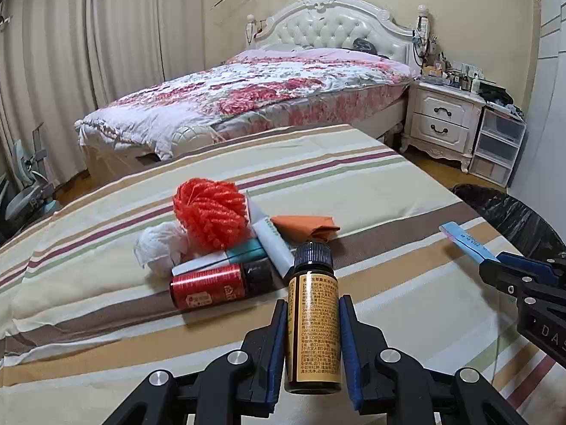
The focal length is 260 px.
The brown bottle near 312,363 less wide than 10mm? no
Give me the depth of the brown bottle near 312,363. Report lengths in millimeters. 90mm
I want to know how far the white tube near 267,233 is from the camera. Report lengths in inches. 7.9in
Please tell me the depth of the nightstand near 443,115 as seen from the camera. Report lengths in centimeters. 148.5cm
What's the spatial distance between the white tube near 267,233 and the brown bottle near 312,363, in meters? 0.126m
